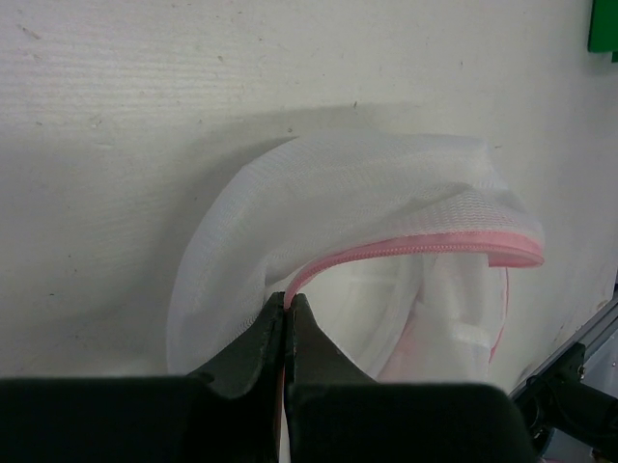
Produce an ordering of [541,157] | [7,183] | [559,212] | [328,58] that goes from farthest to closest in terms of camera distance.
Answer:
1. [559,212]
2. [541,157]
3. [328,58]
4. [7,183]

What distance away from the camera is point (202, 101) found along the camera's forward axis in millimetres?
154

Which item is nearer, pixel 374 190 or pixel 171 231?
pixel 171 231

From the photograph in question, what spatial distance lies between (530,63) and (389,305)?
23.3 centimetres

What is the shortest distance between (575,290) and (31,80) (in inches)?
22.43

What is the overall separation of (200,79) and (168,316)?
0.329ft

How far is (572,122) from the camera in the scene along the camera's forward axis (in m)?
0.38

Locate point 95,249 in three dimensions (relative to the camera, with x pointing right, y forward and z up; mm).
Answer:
(-83, 140, -6)

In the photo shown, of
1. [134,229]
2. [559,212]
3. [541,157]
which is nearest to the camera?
[134,229]

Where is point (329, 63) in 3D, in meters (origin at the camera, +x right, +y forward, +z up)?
(0.007, 0.187, 0.086)

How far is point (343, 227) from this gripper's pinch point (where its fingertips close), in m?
0.06

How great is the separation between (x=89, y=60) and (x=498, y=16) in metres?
0.27

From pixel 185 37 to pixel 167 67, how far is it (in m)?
0.01

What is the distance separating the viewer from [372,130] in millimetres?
213

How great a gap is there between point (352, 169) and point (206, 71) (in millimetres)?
84

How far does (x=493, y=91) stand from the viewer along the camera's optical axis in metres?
0.28

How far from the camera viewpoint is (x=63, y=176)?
0.13 meters

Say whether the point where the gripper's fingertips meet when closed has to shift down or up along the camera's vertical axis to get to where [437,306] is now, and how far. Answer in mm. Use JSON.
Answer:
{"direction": "down", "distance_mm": 25}

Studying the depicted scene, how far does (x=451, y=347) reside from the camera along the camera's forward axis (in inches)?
10.41

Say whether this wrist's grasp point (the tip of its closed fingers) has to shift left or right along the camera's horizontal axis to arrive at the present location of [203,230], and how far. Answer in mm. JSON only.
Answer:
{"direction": "left", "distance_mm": 41}

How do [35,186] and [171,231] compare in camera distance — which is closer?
[35,186]

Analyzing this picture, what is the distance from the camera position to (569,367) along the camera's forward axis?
19.06 inches

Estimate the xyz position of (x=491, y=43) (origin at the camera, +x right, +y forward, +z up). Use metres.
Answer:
(0.127, 0.268, 0.137)

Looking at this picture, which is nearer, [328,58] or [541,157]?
[328,58]

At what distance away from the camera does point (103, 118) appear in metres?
0.13

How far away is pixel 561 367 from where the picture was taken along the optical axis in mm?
470

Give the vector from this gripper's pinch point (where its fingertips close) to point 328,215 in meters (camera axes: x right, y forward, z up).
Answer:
(0.015, 0.043, 0.034)
